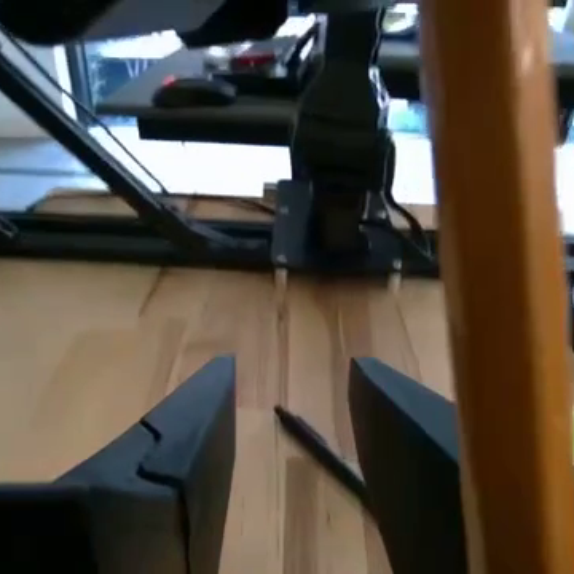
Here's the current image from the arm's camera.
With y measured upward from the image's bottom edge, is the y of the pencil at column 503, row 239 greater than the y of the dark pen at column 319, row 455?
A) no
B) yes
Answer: B
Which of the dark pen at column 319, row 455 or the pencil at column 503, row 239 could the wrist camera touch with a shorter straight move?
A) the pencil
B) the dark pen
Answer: A
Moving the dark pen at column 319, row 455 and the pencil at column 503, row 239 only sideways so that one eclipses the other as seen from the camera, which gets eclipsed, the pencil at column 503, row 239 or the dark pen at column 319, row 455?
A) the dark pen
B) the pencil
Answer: A
